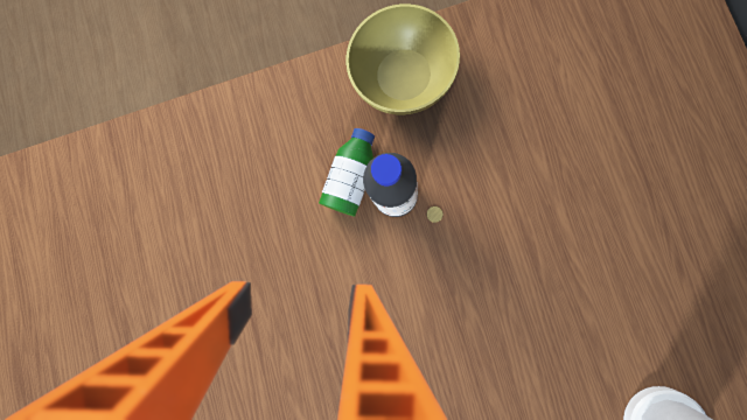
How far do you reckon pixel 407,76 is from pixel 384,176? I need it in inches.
9.5 inches.
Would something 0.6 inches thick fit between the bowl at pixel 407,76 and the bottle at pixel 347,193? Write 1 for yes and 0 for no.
1
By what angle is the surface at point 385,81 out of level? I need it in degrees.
1°.
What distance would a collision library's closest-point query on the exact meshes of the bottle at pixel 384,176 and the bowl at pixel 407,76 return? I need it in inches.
2.7 inches.
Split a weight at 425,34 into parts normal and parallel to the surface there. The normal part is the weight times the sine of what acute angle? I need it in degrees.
39°.
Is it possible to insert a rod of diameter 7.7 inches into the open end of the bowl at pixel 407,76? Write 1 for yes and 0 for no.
0
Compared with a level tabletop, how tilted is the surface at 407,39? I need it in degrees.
41°.
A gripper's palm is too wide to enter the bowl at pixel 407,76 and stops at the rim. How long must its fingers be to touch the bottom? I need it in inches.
2.1 inches.
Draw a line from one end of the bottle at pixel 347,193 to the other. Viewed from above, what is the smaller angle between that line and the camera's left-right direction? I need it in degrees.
70°.
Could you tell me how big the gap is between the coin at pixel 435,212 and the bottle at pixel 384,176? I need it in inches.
0.7 inches.
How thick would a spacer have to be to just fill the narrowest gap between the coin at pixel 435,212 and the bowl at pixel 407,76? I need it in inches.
5.0 inches.
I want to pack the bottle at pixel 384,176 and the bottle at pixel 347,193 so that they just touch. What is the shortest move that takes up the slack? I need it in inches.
0.4 inches.
